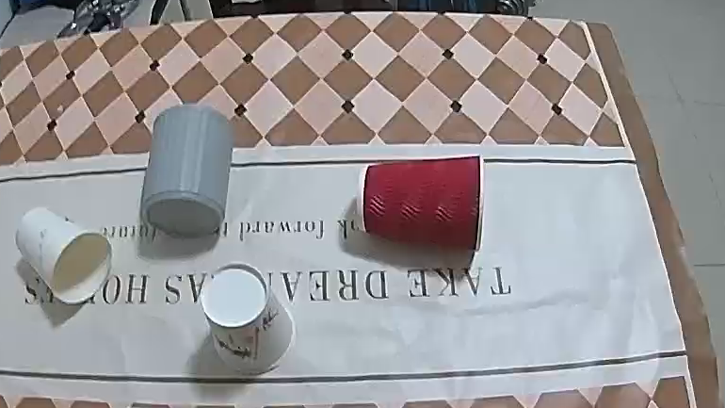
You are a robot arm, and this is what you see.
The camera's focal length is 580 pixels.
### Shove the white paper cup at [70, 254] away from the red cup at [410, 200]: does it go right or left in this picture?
left

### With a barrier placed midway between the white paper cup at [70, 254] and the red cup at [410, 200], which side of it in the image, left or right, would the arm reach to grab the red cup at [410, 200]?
right

